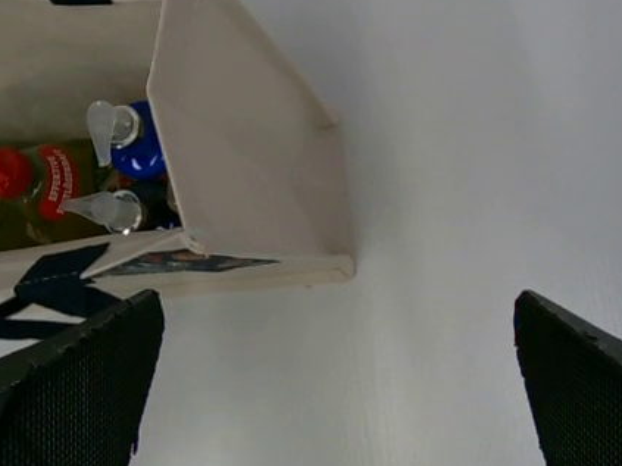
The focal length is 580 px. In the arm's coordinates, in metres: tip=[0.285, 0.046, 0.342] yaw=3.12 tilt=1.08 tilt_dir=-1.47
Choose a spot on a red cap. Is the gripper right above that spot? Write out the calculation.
Red cap: at (2, 171)
Going straight down, the gripper lands at: (431, 322)
Error right in the picture ≈ -0.230 m
Error up in the picture ≈ 0.082 m
Picture right, in the arm's axes = (cos(yaw), sin(yaw)) = (cos(3.12), sin(3.12)) = (-1.000, 0.022)
Picture up, in the arm's axes = (-sin(yaw), cos(yaw)) = (-0.022, -1.000)
Move = error right × picture right + error up × picture up = -0.230 × (-1.000, 0.022) + 0.082 × (-0.022, -1.000) = (0.228, -0.087) m
Goal = tip + move = (0.285, 0.046) + (0.228, -0.087) = (0.513, -0.041) m
Distance to move = √(0.228² + (-0.087)²) = 0.244 m
Lined up (within 0.02 m)? 0.244 ≥ 0.02, so no
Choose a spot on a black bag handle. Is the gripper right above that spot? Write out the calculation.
Black bag handle: at (53, 284)
Going straight down, the gripper lands at: (431, 322)
Error right in the picture ≈ -0.151 m
Error up in the picture ≈ 0.012 m
Picture right, in the arm's axes = (cos(yaw), sin(yaw)) = (cos(3.12), sin(3.12)) = (-1.000, 0.022)
Picture up, in the arm's axes = (-sin(yaw), cos(yaw)) = (-0.022, -1.000)
Move = error right × picture right + error up × picture up = -0.151 × (-1.000, 0.022) + 0.012 × (-0.022, -1.000) = (0.151, -0.015) m
Goal = tip + move = (0.285, 0.046) + (0.151, -0.015) = (0.436, 0.031) m
Distance to move = √(0.151² + (-0.015)²) = 0.152 m
Lined up (within 0.02 m)? 0.152 ≥ 0.02, so no
